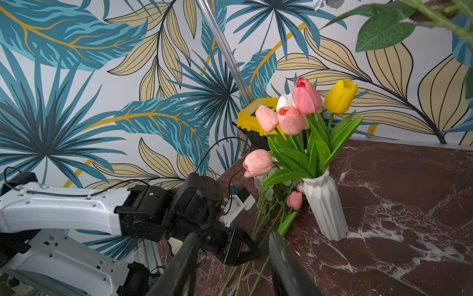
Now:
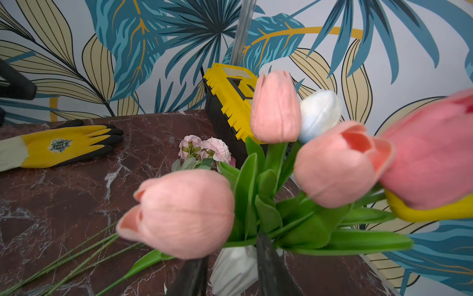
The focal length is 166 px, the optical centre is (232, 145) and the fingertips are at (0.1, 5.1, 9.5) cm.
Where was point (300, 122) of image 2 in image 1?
[275, 118]
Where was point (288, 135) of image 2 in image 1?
[274, 125]
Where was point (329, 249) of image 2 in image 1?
[333, 150]
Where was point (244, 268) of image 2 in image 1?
[318, 195]
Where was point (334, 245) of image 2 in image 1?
[331, 146]
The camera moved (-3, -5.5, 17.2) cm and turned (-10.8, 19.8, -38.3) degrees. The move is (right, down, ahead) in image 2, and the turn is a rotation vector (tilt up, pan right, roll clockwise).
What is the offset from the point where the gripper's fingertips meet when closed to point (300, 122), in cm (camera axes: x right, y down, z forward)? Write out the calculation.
Same point in image 1: (275, 118)
Lens distortion: small
Without the rotation = (275, 118) rotated by (10.8, -19.8, 38.3) degrees = (239, 103)
Shift in x = 239 - 300 = -61 px
Pixels from centre = 239 - 232 = 7 px
Depth = (focal length · move right - pixels from centre · move ahead) / shift = (166 · (-3) - 7 · 17.2) / (-61) = (-498 - 120.4) / (-61) = -618.4 / (-61) = 10.1 cm
Right of the camera = (x - centre x) · depth / focal length = (300 - 232) · 10.1 / 166 = 4.1 cm
Down from the camera = (y - centre y) · depth / focal length = (122 - 145) · 10.1 / 166 = -1.4 cm
From the fingertips = (right, down, depth) - fingertips = (4.1, -1.4, 10.1) - (0.1, 5.1, 9.5) = (4.0, -6.5, 0.6) cm
Between the fingers? no
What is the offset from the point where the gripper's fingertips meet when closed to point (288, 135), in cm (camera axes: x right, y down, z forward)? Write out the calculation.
Same point in image 1: (274, 125)
Lens distortion: small
Without the rotation = (274, 125) rotated by (10.8, -19.8, 38.3) degrees = (234, 108)
Shift in x = 234 - 288 = -54 px
Pixels from centre = 234 - 232 = 2 px
Depth = (focal length · move right - pixels from centre · move ahead) / shift = (166 · (-3) - 2 · 17.2) / (-54) = (-498 - 34.4) / (-54) = -532.4 / (-54) = 9.9 cm
Right of the camera = (x - centre x) · depth / focal length = (288 - 232) · 9.9 / 166 = 3.3 cm
Down from the camera = (y - centre y) · depth / focal length = (135 - 145) · 9.9 / 166 = -0.6 cm
From the fingertips = (right, down, depth) - fingertips = (3.3, -0.6, 9.9) - (0.1, 5.1, 9.5) = (3.2, -5.7, 0.4) cm
Between the fingers? no
